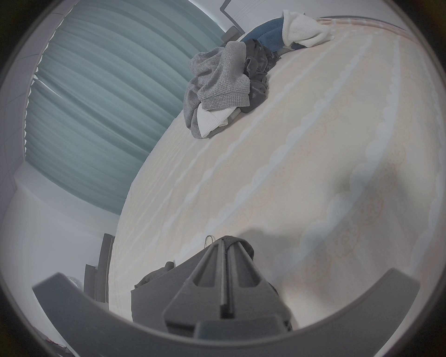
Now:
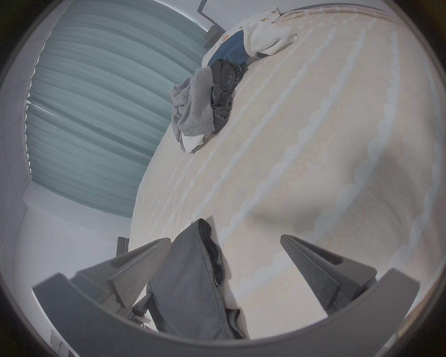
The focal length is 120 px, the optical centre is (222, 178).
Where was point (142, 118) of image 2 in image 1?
[146, 110]
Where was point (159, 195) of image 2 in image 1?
[153, 191]
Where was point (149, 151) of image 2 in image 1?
[148, 146]
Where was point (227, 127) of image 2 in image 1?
[268, 104]
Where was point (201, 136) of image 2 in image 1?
[229, 111]
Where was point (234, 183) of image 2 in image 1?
[303, 171]
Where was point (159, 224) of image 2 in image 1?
[149, 229]
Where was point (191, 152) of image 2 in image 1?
[207, 136]
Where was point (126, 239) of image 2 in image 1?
[112, 237]
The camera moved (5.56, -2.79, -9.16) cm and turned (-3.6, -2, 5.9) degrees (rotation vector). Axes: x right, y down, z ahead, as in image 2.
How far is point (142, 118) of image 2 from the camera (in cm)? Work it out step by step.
In image 1: (146, 110)
Lens distortion: too large to triangulate
Depth by eye ≈ 117.1 cm
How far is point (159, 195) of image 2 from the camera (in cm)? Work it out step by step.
In image 1: (153, 191)
Lens distortion: too large to triangulate
Depth by eye ≈ 48.0 cm
